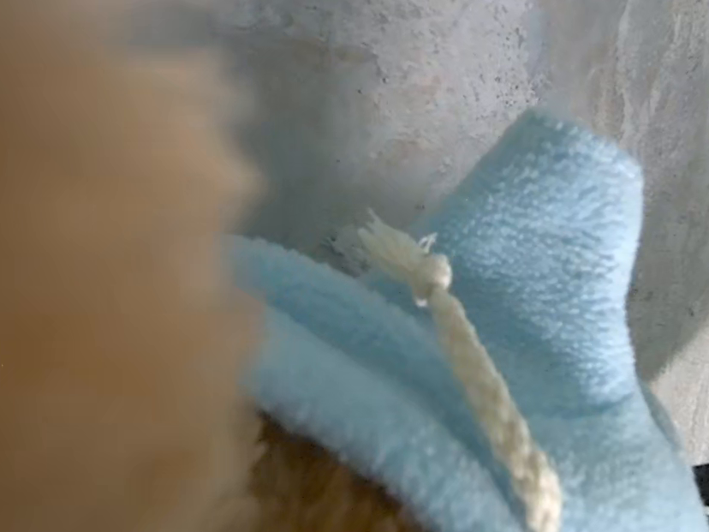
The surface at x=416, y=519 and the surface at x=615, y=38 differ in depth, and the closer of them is the surface at x=416, y=519.
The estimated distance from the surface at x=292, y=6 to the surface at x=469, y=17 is 5.4 centimetres.
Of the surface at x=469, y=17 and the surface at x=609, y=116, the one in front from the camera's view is the surface at x=469, y=17.
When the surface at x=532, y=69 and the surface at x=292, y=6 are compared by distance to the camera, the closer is the surface at x=292, y=6.
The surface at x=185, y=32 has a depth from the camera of 14.0 centimetres.
